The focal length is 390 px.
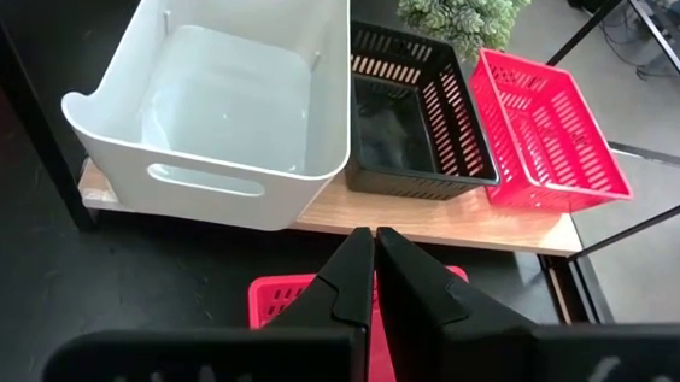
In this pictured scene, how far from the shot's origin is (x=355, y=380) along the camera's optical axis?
37 millimetres

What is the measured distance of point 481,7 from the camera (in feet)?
1.30

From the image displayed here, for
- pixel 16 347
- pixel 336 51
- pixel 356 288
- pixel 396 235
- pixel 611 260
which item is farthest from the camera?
pixel 611 260

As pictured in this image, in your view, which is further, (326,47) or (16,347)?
(326,47)

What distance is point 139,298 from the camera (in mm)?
260

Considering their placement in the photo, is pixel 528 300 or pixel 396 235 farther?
pixel 528 300

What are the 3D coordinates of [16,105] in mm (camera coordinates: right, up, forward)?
(-136, 36, 166)

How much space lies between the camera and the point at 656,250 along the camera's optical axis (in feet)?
5.87

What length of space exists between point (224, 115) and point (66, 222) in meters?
0.13

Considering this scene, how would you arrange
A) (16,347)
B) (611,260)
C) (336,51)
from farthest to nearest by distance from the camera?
(611,260), (336,51), (16,347)

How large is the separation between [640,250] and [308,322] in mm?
2190

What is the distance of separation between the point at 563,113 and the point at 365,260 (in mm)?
381

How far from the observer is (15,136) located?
28.9 cm

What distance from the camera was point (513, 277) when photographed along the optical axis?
0.37 meters

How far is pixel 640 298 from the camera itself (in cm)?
159.1

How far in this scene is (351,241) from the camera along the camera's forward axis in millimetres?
96

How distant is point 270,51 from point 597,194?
0.30m

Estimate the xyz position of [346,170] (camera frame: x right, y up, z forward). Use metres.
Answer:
(0.005, 0.015, 0.294)

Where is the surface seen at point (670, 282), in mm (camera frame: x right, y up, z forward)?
(1452, -402, 1706)

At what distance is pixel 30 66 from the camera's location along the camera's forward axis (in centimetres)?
15.6

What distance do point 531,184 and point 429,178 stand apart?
0.08 metres

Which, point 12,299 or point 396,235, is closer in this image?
point 396,235

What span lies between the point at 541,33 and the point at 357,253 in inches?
122.43
